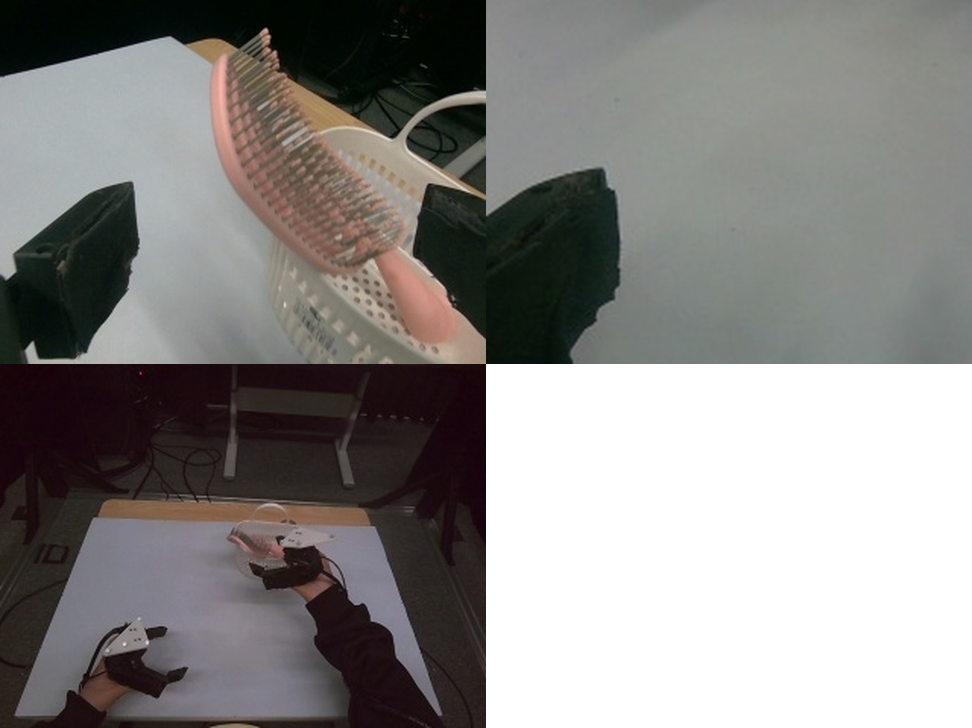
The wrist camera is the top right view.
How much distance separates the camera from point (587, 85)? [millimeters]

Looks like 222 mm.

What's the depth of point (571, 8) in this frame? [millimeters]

Approximately 259 mm.

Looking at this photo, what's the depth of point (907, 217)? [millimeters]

177 mm.

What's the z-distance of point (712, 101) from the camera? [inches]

It's about 8.5 in away.

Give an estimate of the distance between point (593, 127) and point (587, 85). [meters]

approx 0.026 m

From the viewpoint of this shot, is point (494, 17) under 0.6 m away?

yes

